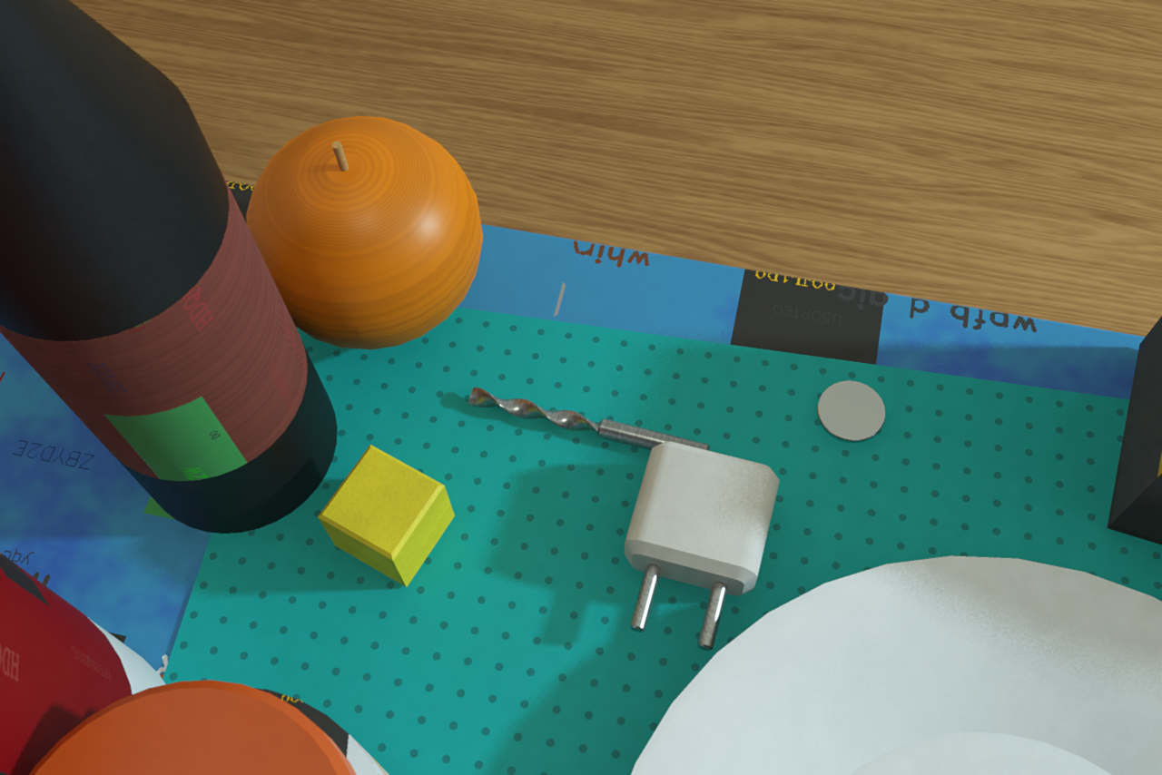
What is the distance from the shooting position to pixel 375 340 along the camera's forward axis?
353 millimetres

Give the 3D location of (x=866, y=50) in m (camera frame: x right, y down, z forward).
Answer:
(0.386, -0.456, 1.631)

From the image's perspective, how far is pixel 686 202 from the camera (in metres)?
1.524

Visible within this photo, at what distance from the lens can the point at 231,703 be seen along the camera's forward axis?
23.5cm

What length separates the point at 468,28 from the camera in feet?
5.483

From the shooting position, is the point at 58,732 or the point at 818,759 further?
the point at 818,759

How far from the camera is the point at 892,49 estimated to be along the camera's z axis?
163.0 cm

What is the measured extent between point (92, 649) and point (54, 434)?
0.118 metres

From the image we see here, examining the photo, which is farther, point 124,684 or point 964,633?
point 964,633

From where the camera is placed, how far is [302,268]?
33.5 centimetres

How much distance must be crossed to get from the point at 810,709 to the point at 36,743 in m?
0.186

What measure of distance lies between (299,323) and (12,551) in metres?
0.109

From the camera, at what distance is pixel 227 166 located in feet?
5.163

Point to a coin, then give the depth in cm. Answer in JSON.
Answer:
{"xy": [851, 411], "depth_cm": 36.6}

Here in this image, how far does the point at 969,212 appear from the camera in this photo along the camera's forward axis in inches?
59.21

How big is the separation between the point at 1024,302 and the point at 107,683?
52.67 inches

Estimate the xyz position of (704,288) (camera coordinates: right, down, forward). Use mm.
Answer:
(40, -32, 391)

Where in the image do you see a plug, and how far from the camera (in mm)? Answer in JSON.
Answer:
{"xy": [699, 527], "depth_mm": 332}

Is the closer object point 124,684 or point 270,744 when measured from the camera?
point 270,744
